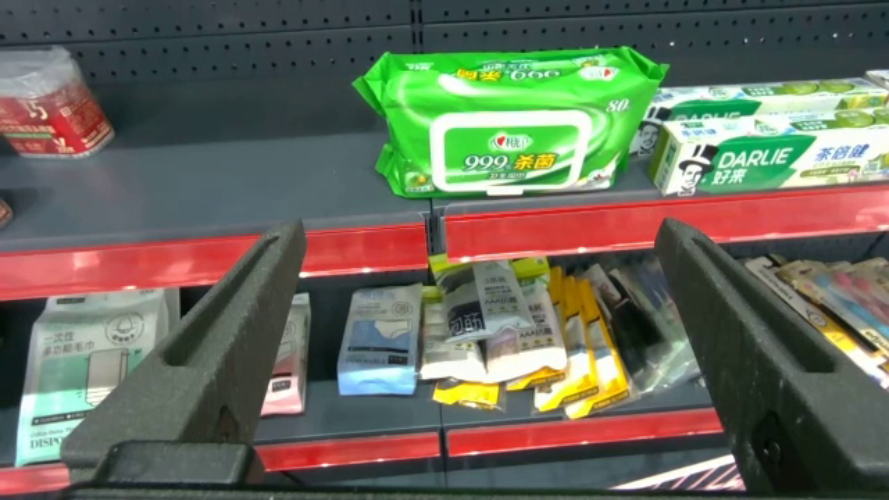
gripper opening for the green wipes pack at column 514, row 122 = 9.2 centimeters
